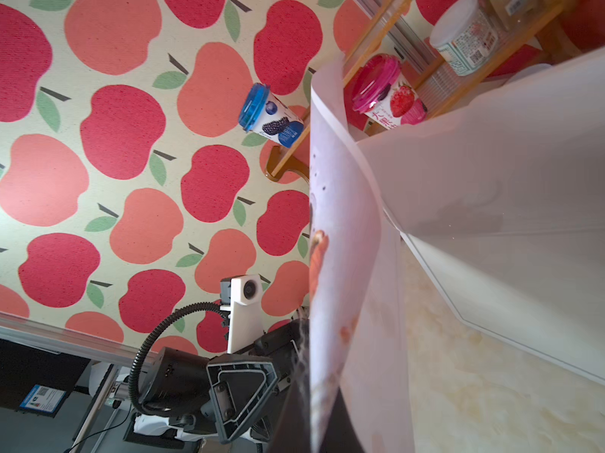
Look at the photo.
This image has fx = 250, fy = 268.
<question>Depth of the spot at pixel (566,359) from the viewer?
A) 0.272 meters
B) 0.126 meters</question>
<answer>A</answer>
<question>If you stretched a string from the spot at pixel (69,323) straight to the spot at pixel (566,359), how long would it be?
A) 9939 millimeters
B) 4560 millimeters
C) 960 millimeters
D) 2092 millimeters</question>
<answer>C</answer>
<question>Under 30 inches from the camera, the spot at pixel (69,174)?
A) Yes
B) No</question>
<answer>A</answer>
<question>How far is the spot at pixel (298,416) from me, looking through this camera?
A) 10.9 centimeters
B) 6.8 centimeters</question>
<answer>B</answer>
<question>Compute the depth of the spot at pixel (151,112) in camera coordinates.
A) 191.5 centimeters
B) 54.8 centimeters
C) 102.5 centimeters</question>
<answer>B</answer>
